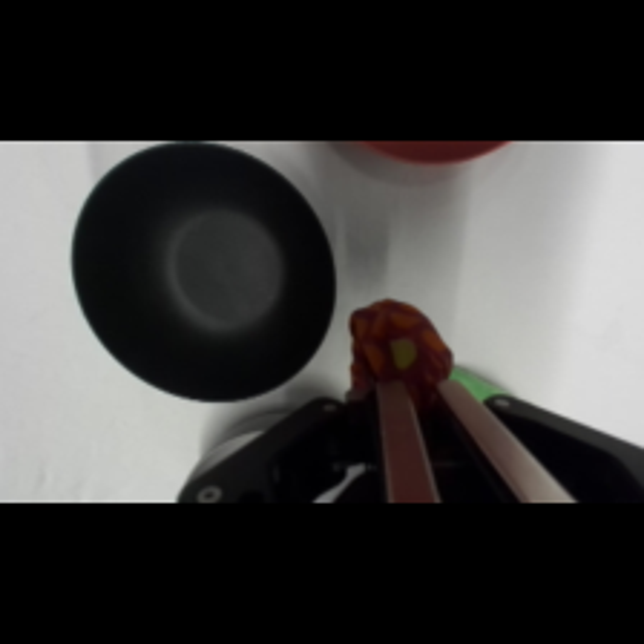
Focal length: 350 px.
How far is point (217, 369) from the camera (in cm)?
28.0
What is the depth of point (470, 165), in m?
0.26
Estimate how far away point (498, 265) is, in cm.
28.5
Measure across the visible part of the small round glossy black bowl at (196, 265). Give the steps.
Physical size ≈ 17.5 cm
Edge pixels: (107, 176), (300, 369)
Size in the image = √((300 - 107)² + (369 - 176)²) = 273 px
